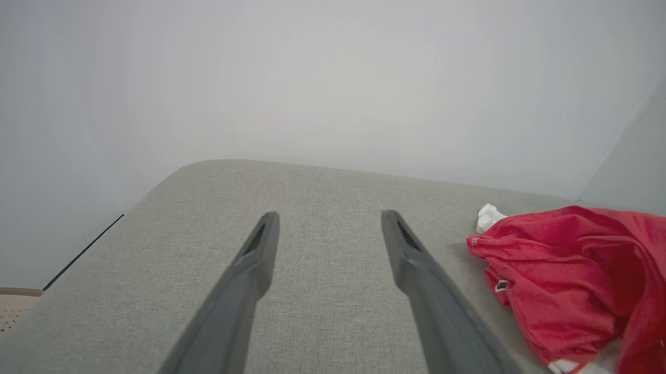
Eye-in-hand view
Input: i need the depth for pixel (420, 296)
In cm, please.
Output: About 7.0 centimetres
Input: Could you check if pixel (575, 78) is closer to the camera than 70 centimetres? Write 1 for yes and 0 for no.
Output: 1
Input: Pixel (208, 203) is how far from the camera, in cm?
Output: About 34.1 centimetres
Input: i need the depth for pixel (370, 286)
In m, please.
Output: About 0.250 metres
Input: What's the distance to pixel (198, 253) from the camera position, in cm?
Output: About 27.5 centimetres
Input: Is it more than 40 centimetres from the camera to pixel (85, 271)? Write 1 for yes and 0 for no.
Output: 0
